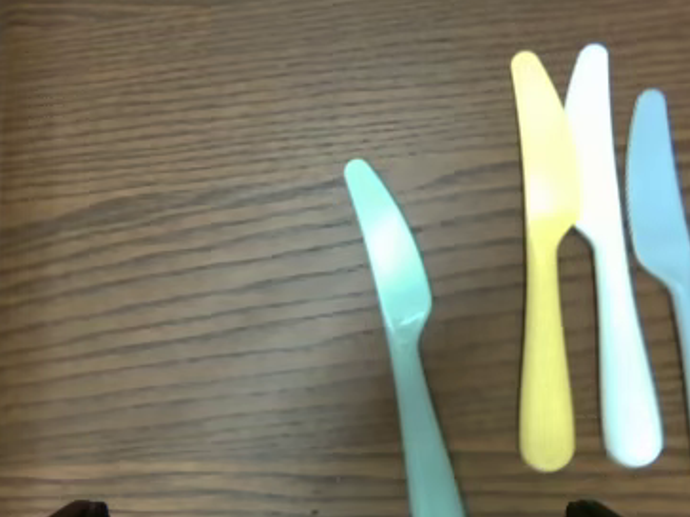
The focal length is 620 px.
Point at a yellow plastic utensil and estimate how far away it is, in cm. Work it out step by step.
Location: (546, 135)
Opposite edges: (544, 68), (552, 469)
Size in the image = √((552 − 544)² + (469 − 68)²) = 401 px
Physical size ≈ 16.8 cm
Depth = focal length × physical size ÷ size in the image = 620 × 16.8 ÷ 401 = 26.0 cm
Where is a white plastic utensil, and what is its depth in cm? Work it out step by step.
Location: (626, 377)
Opposite edges: (578, 58), (637, 466)
Size in the image = √((637 − 578)² + (466 − 58)²) = 412 px
Physical size ≈ 17.2 cm
Depth = focal length × physical size ÷ size in the image = 620 × 17.2 ÷ 412 = 25.9 cm
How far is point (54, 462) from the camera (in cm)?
28.4
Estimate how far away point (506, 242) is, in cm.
26.3
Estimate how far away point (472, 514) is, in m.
0.267
